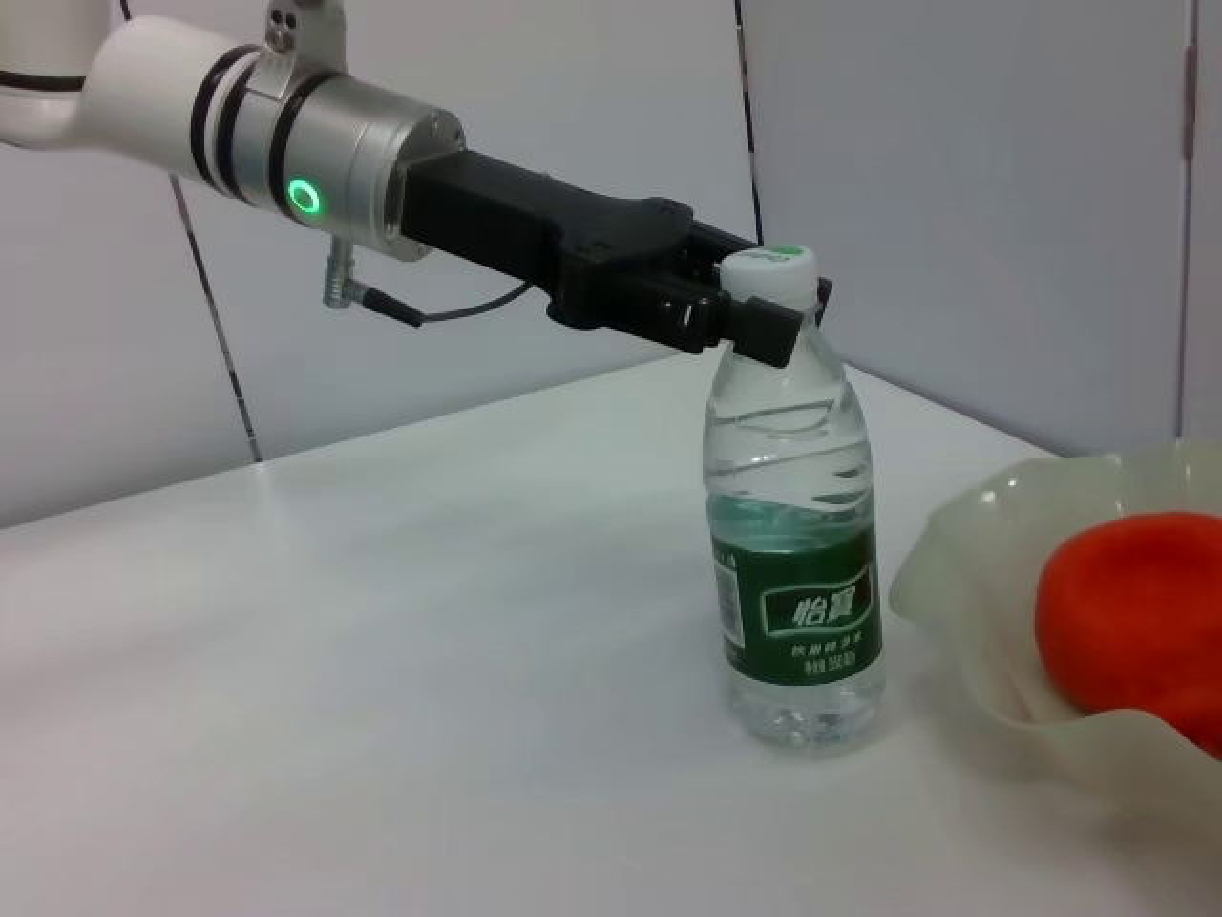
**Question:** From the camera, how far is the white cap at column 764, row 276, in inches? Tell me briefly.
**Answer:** In camera coordinates, the white cap at column 764, row 276 has a depth of 14.2 in.

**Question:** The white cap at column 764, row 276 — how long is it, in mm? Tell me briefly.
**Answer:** Lengthwise, the white cap at column 764, row 276 comes in at around 30 mm.

